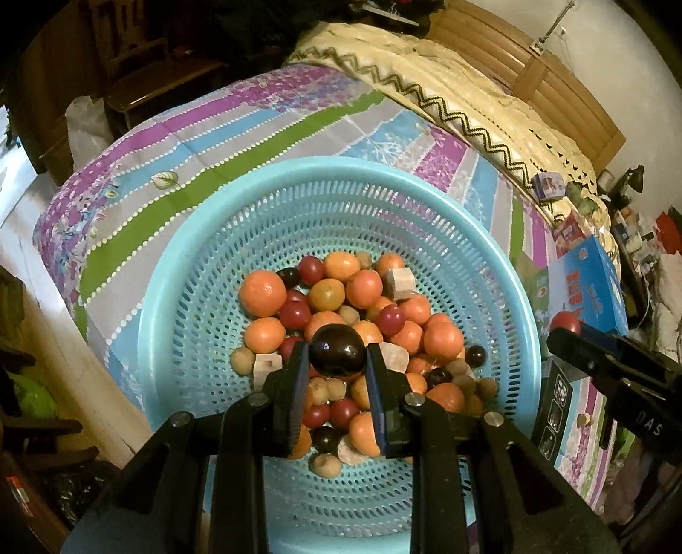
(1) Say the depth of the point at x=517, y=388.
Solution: 205 mm
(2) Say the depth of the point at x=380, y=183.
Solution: 252 mm
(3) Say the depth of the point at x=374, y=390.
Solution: 92 mm
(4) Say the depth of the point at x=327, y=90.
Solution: 500 mm
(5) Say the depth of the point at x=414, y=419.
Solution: 71 mm
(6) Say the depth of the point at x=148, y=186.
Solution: 267 mm
